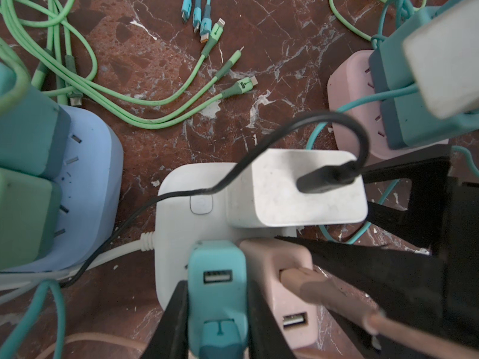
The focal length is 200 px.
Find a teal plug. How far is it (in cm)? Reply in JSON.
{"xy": [217, 262], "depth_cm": 8.4}
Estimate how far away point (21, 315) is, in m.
0.136
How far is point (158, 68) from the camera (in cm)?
17.9
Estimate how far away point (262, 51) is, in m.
0.200
